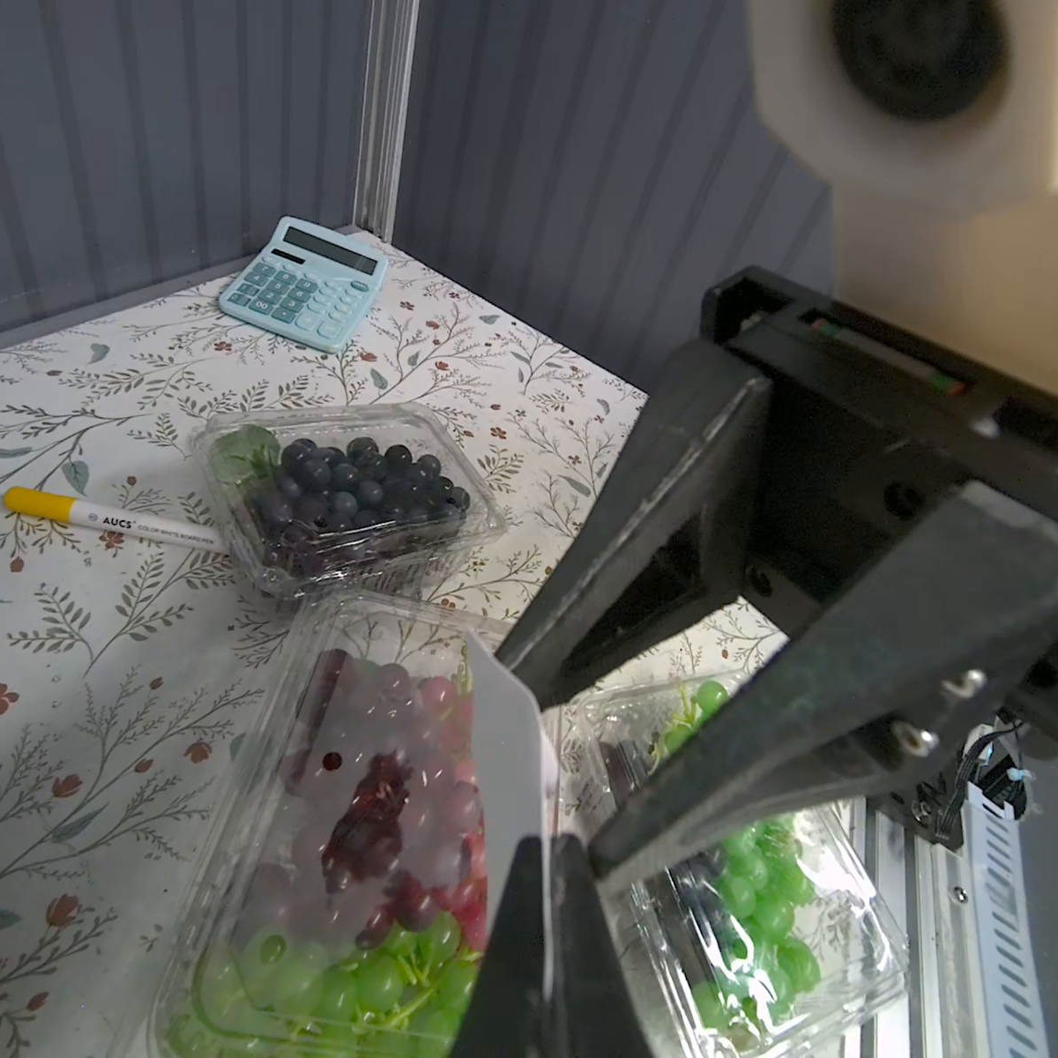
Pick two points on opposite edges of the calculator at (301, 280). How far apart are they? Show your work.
Actual size ≈ 12.5 cm
Edge pixels: (252, 261), (370, 308)
Size in the image = √((370 − 252)² + (308 − 261)²) = 127 px
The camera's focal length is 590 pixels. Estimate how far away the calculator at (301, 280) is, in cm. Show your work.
Distance = focal length × actual size ÷ size in the image = 590 × 12.5 ÷ 127 = 58.1 cm
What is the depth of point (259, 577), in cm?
31.4
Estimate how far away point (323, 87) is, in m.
0.660
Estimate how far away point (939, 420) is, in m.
0.096
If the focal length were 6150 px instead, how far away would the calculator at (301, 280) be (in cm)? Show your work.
Distance = focal length × actual size ÷ size in the image = 6150 × 12.5 ÷ 127 = 605.3 cm
